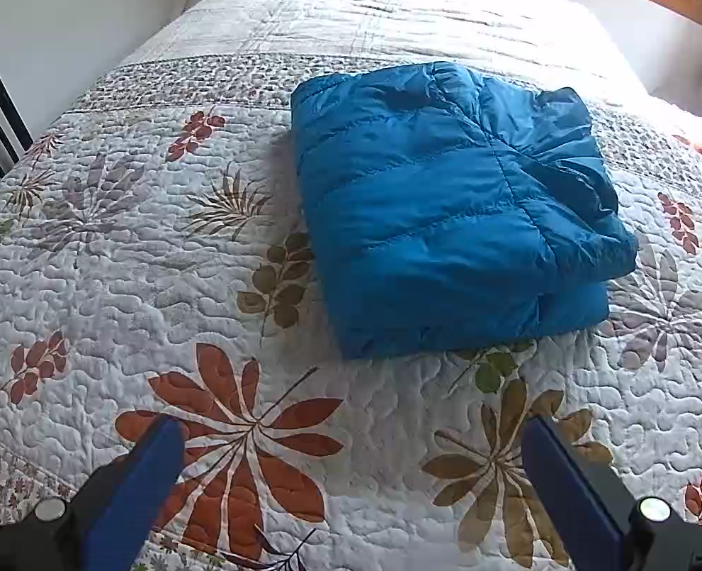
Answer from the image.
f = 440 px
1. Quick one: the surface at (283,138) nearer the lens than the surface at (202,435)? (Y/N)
N
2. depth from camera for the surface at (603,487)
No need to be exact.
Approx. 8 cm
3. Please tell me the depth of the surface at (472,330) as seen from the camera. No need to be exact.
Approx. 29 cm
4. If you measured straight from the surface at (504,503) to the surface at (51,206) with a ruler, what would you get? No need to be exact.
Approx. 54 cm
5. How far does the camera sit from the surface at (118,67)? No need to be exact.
Approx. 62 cm
